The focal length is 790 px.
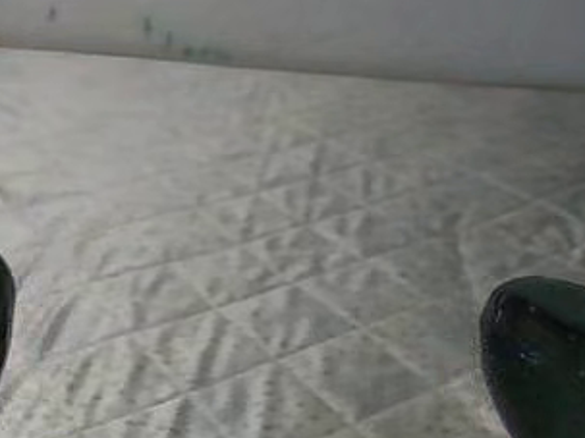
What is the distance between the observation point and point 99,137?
1093 millimetres

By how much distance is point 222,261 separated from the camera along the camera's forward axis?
2.746ft

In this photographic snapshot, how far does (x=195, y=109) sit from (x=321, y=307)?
530 millimetres

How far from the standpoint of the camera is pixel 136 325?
28.63 inches

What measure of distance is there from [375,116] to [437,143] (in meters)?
0.119

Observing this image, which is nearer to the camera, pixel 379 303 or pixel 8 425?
pixel 8 425

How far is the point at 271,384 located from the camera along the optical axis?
0.672 m

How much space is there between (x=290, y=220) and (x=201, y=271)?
0.151m

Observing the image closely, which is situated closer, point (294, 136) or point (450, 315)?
point (450, 315)

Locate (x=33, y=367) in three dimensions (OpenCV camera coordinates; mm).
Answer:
(-227, 130, 663)

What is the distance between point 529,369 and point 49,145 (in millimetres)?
1045

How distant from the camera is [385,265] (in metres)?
0.854

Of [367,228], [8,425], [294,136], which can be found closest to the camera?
[8,425]

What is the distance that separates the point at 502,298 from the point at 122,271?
2.412ft

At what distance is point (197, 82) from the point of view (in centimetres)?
130.7

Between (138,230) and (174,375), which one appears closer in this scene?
(174,375)

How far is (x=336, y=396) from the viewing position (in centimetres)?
66.8

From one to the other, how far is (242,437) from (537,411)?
0.549 m

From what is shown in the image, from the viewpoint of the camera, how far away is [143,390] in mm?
651

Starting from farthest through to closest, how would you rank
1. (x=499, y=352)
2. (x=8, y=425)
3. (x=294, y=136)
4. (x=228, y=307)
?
(x=294, y=136) → (x=228, y=307) → (x=8, y=425) → (x=499, y=352)

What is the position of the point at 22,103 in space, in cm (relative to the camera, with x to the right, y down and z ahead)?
(-42.4, -18.2, 119.4)

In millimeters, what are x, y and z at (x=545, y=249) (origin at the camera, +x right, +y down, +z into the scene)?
(277, 35, 907)

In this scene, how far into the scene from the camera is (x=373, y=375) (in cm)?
69.7
